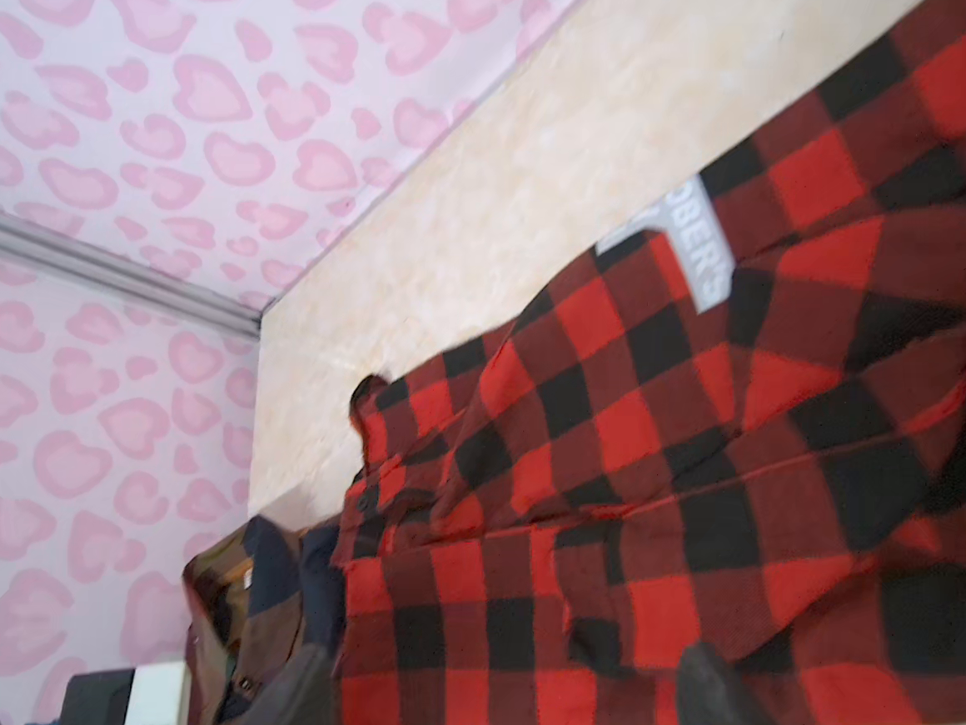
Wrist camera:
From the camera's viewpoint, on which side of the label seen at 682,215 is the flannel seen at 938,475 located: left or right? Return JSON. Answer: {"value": "right"}
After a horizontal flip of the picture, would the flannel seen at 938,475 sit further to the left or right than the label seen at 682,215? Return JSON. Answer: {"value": "left"}
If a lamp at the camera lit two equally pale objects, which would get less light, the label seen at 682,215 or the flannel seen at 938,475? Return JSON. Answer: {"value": "the label"}
